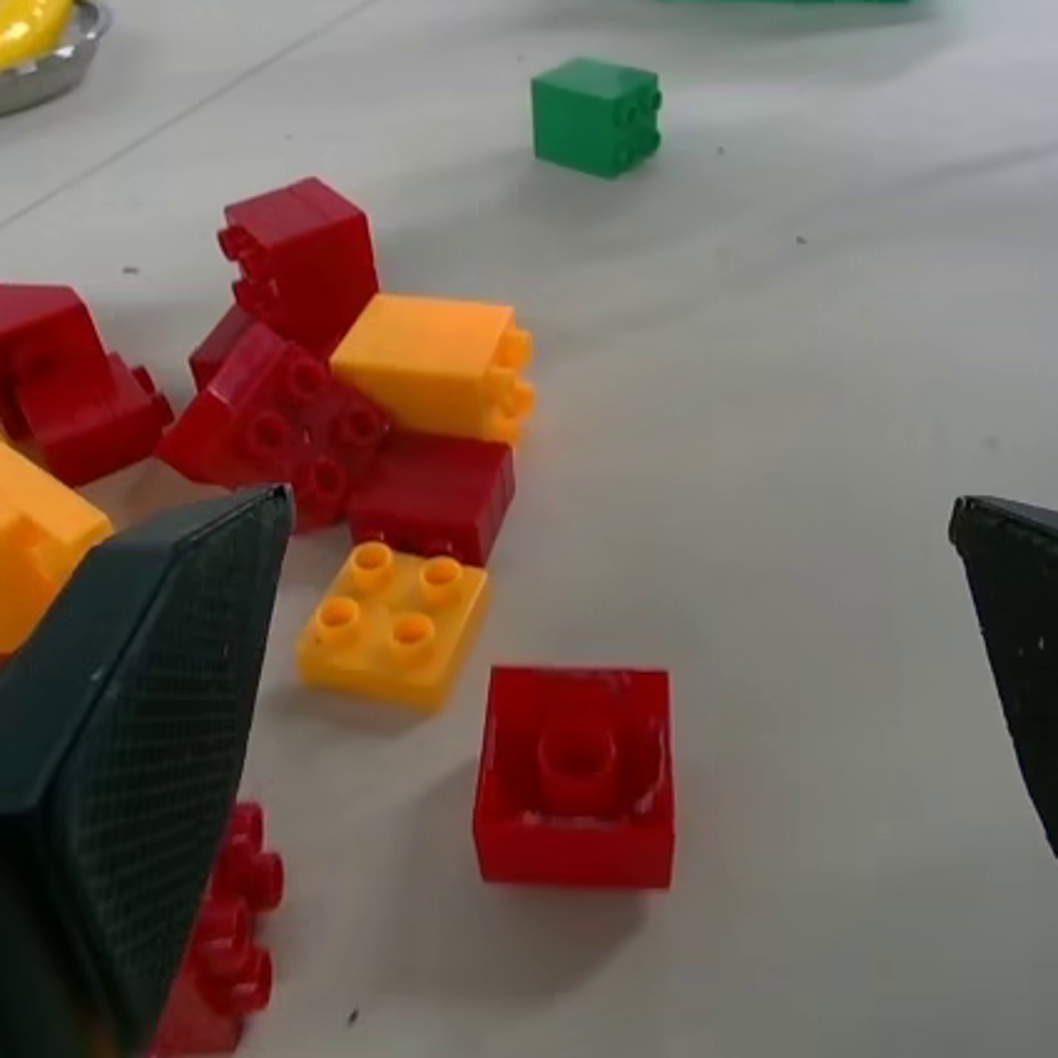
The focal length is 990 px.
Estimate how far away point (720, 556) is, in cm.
20.9
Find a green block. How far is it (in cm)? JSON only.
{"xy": [596, 110], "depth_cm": 34.4}
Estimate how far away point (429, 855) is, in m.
0.160
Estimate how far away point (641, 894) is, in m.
0.153
